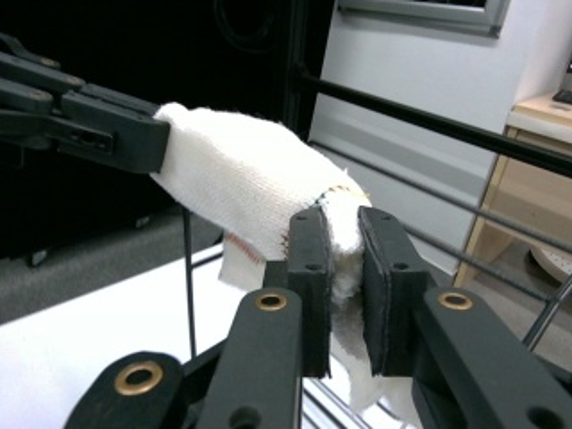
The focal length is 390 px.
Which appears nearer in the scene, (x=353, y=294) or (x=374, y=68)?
(x=353, y=294)

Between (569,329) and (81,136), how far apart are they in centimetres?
167.8

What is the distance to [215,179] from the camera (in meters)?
0.144

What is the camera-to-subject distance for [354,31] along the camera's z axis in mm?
1459

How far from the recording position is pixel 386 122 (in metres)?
1.486

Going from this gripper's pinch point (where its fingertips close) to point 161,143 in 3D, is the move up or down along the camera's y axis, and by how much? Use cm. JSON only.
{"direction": "up", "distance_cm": 3.6}

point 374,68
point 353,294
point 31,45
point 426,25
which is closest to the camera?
point 353,294

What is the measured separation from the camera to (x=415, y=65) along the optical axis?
131.1 centimetres

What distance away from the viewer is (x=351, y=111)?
1.608 metres

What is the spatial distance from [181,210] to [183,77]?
0.741 metres

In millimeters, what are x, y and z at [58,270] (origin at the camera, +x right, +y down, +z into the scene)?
(-860, 213, 1509)

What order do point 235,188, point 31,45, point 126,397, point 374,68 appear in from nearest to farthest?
point 126,397
point 235,188
point 31,45
point 374,68

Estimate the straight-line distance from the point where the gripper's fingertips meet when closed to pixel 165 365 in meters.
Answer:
0.067

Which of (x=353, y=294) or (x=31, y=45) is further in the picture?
(x=31, y=45)

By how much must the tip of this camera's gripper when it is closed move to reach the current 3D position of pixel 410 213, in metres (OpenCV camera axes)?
(0.480, -0.010, 1.412)

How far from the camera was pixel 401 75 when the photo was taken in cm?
136.5

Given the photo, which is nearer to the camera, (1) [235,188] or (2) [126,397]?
(2) [126,397]

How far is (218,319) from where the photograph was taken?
0.482 m

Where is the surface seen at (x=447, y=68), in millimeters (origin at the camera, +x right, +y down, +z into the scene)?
(526, -474, 1231)

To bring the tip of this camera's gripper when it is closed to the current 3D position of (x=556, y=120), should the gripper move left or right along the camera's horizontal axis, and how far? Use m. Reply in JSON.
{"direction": "right", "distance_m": 0.752}

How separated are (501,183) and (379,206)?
50.0 cm

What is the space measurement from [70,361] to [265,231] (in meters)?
0.401

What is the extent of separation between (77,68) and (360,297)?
4.294ft

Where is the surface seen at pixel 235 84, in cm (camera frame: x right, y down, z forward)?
(-19.5, -50.1, 151.1)

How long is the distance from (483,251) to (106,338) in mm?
1433

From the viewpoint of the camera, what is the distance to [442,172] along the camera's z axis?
1.371m

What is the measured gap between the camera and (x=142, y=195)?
1.676 meters
